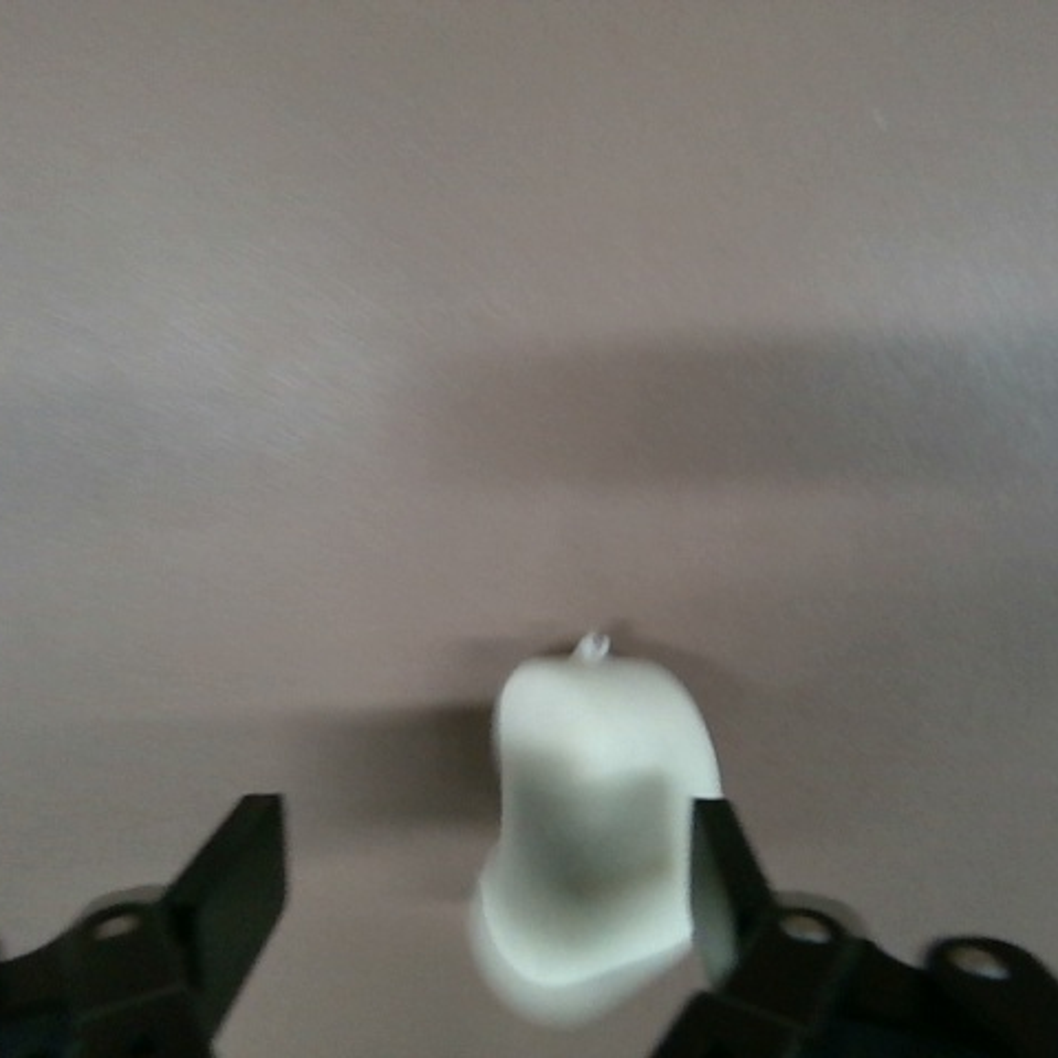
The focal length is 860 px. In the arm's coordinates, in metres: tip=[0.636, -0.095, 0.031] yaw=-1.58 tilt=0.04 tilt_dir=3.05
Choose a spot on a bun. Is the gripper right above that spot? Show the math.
Bun: at (598, 825)
Spot straight below the gripper: (489, 822)
Gap right in the image ≈ 0.022 m
Gap up in the image ≈ 0.006 m
Image right, in the arm's axes = (cos(yaw), sin(yaw)) = (cos(-1.58), sin(-1.58)) = (-0.009, -1.000)
Image up, in the arm's axes = (-sin(yaw), cos(yaw)) = (1.000, -0.009)
Move = gap right · image right + gap up · image up = 0.022 · (-0.009, -1.000) + 0.006 · (1.000, -0.009) = (0.006, -0.022) m
New position = tip + move = (0.636, -0.095) + (0.006, -0.022) = (0.642, -0.117) m
Distance to move = √(0.006² + (-0.022)²) = 0.023 m
Lined up (within 0.02 m)? 0.023 ≥ 0.02, so no
